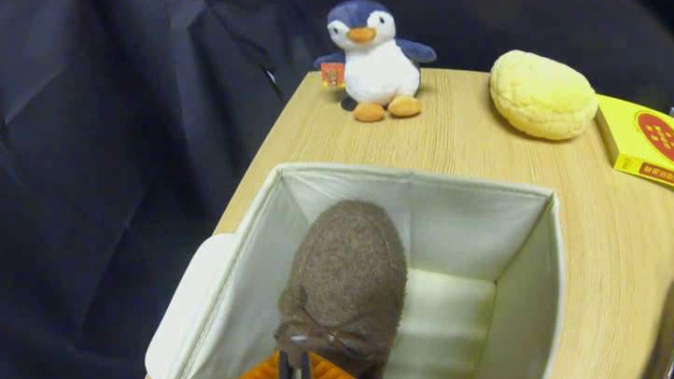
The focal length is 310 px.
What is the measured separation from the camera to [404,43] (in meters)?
0.431

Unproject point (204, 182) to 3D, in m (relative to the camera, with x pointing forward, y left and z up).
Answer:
(0.906, 0.414, 0.035)

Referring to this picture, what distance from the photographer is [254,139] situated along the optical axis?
99.3cm

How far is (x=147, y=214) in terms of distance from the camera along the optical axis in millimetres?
647

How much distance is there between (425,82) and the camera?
52.6 cm

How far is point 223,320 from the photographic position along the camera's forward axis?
17.2 centimetres

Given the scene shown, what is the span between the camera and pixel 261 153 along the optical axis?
0.543 m

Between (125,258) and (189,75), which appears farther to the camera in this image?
(189,75)

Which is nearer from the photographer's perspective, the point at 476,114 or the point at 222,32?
the point at 476,114

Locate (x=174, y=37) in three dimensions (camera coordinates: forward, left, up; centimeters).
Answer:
(62.3, 39.2, 47.6)

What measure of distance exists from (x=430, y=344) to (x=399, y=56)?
1.475 feet

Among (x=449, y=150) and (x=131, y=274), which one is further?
(x=131, y=274)

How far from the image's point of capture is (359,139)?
48.2 cm

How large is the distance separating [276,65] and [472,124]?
0.649 metres

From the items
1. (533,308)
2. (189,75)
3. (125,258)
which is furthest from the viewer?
(189,75)

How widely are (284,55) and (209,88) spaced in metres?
0.243

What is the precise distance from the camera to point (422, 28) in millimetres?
586

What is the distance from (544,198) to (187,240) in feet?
2.718

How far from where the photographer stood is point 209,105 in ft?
2.636

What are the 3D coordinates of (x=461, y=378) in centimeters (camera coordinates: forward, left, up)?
(21.5, -12.6, -19.1)

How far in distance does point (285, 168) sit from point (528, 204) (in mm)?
189

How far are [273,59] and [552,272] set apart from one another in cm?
90.8

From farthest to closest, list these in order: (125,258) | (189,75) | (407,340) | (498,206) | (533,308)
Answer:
(189,75) → (125,258) → (407,340) → (498,206) → (533,308)
